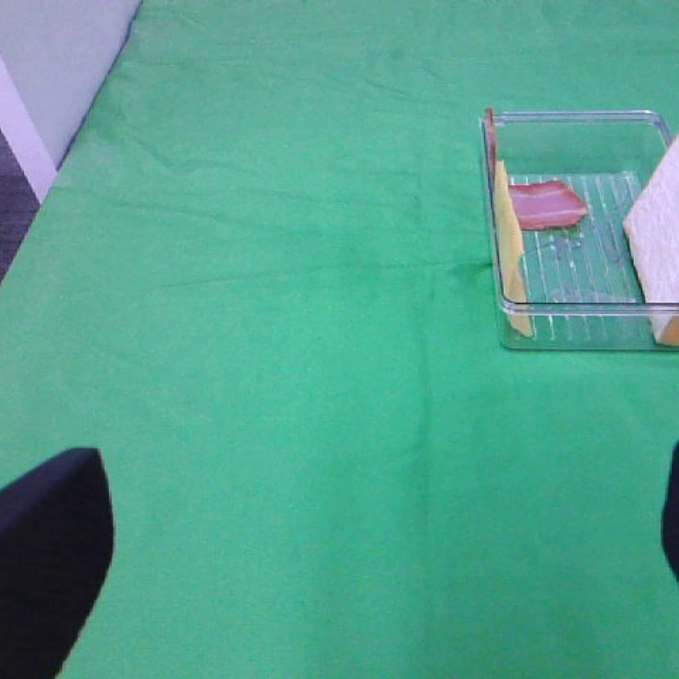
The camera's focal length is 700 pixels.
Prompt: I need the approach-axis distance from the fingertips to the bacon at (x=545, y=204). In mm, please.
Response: 408

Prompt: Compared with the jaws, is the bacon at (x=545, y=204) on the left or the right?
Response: right

